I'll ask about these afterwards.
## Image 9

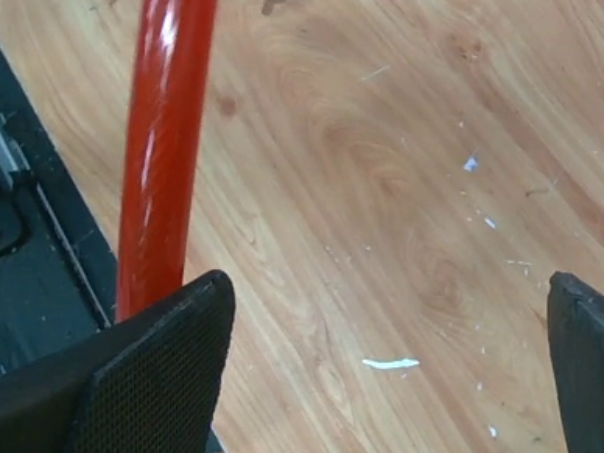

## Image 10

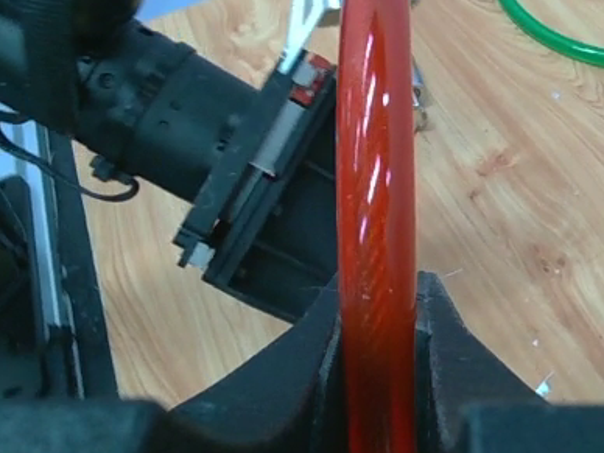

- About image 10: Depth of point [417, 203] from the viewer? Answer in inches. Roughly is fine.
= 18
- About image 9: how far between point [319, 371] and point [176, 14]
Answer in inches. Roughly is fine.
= 13
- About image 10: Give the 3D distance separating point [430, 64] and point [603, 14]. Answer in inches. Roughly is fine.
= 6
